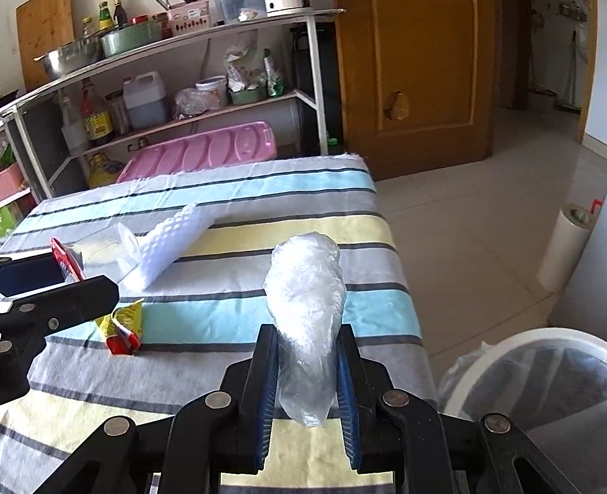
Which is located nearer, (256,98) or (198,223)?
(198,223)

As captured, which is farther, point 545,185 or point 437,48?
point 545,185

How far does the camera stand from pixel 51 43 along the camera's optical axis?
87.6cm

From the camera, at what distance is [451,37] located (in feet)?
3.53

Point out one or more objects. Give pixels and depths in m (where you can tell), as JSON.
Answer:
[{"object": "crumpled clear plastic bag", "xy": [305, 300]}, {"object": "metal shelf rack", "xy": [174, 50]}, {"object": "wooden door", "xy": [408, 23], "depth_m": 1.010}, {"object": "yellow-red snack wrapper", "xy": [123, 325], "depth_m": 0.225}, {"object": "clear liner", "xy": [571, 409]}]

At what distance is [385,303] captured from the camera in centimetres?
24.5

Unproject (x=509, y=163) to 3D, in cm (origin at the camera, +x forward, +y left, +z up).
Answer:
(146.9, -107.0, 43.7)

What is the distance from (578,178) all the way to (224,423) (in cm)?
200.9

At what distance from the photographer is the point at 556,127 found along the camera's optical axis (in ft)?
6.33

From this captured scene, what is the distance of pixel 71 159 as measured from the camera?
1.10m

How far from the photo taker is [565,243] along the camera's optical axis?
71.5cm

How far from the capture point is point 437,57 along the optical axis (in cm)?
112.0

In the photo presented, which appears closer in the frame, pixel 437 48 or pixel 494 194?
pixel 437 48

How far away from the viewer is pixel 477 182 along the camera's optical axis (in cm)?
133.7

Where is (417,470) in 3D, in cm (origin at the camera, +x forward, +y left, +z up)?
(5.2, -2.3, -4.4)

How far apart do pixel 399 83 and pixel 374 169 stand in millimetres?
376

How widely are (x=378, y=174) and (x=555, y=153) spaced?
50.05 inches

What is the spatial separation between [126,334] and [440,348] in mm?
737
